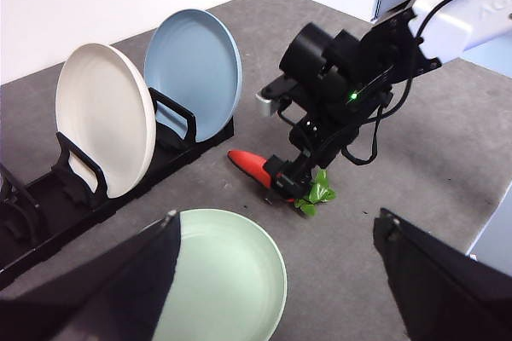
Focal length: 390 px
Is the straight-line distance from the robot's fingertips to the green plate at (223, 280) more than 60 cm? no
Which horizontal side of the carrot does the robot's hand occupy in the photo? right
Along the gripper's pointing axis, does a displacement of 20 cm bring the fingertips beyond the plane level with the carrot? no
